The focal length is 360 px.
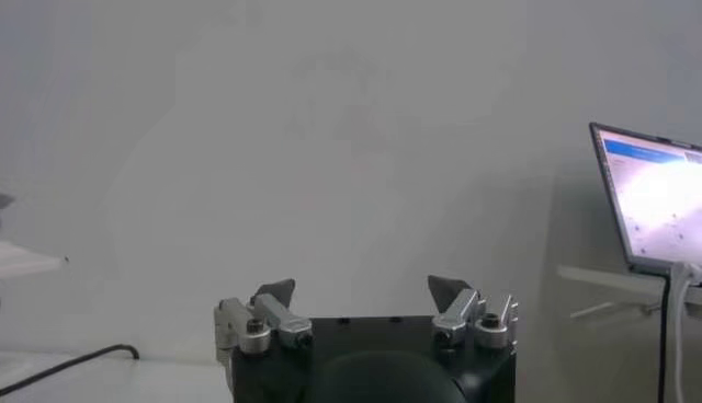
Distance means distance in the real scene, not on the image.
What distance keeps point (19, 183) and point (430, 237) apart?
1.981 feet

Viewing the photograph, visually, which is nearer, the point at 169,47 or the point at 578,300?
the point at 169,47

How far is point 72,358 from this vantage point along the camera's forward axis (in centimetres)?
49.2

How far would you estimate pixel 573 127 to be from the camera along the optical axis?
664 mm

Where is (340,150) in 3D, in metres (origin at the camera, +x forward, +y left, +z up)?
(0.574, 0.020, 0.091)

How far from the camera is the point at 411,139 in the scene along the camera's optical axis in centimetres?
59.9

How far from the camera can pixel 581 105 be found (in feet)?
2.190

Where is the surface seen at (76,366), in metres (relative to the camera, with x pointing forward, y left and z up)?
(0.474, 0.367, -0.210)

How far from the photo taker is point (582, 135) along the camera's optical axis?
0.670 m

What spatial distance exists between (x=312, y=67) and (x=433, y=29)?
0.711ft

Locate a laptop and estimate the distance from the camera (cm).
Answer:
(657, 207), 56.8 cm

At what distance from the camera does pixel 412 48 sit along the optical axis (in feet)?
1.946

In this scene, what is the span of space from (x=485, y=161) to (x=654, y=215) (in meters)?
0.268

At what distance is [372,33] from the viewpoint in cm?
57.6

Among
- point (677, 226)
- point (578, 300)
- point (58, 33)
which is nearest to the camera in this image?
point (58, 33)

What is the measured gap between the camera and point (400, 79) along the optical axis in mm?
592

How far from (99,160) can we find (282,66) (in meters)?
0.296

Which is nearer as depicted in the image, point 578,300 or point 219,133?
point 219,133
